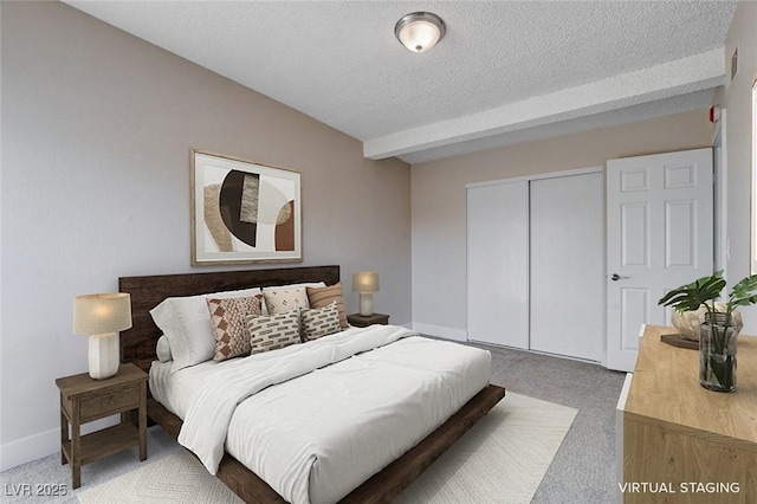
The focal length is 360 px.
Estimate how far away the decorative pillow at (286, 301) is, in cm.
301.6
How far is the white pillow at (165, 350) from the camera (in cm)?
248.8
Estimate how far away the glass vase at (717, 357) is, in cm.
110.0
